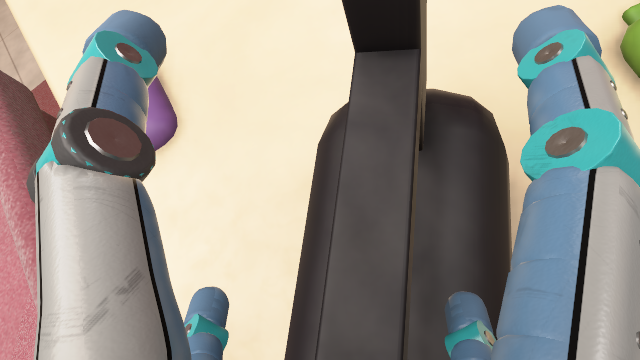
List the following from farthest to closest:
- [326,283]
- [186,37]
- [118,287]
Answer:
[186,37] → [326,283] → [118,287]

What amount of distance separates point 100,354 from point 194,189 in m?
0.48

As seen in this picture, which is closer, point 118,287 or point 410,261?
point 118,287

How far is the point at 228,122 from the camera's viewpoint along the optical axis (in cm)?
53.0

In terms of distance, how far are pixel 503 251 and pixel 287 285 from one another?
24.7 cm

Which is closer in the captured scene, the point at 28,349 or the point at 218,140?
the point at 218,140

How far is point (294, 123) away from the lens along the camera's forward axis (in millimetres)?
501

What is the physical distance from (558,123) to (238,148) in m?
0.47

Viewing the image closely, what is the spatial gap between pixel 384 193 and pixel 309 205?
0.16m

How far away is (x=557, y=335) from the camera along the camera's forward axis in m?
0.04

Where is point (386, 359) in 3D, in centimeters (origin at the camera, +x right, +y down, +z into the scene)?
(2.2, 5.9, 12.4)

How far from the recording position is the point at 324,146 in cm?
30.4

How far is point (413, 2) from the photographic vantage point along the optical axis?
5.58 inches

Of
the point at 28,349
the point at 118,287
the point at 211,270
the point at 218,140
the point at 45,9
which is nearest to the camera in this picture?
the point at 118,287

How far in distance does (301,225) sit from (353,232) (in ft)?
1.01

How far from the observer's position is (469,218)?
241 mm

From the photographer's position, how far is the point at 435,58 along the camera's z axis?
482 millimetres

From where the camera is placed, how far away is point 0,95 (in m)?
0.96

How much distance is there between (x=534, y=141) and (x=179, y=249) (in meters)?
0.47

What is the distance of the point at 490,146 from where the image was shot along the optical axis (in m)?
0.27

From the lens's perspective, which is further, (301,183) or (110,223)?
(301,183)

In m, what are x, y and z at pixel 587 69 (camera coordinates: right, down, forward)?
(0.049, -0.020, 0.068)

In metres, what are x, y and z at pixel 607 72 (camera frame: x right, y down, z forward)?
(0.058, -0.022, 0.076)
